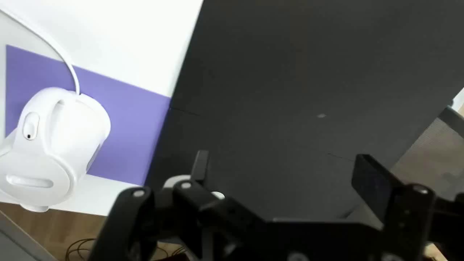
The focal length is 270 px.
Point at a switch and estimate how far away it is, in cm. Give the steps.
Location: (31, 120)
Edge pixels: (28, 139), (32, 112)
Apparent size = √((32 - 28)² + (139 - 112)²) = 27 px
Real size ≈ 3.9 cm
Depth = focal length · real size / apparent size = 270 · 3.9 / 27 = 39.0 cm
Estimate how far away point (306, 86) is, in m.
0.57
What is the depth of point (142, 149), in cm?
61.4
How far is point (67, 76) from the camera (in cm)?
50.4
